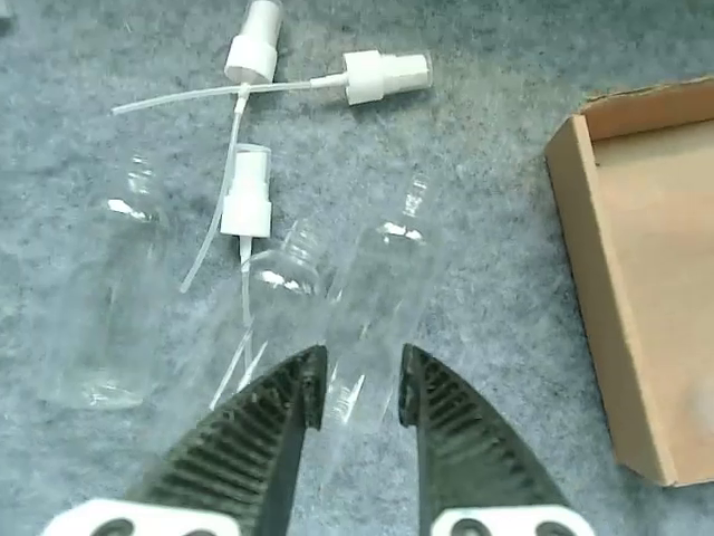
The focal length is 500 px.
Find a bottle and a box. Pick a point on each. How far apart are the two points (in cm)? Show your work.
Bottle: at (380, 279), depth ≈ 24.3 cm
Box: at (585, 245), depth ≈ 21.7 cm
Offset in the image plane ≈ 8.9 cm
Depth offset = 24.3 - 21.7 = 2.6 cm
Straight-line distance = √(offset in the image plane² + depth offset²) = √(8.9² + 2.6²) = 9.3 cm
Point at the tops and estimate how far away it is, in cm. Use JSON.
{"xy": [251, 179], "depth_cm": 23.1}
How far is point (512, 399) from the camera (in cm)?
23.5
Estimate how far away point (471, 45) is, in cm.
25.5
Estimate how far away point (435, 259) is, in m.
0.24
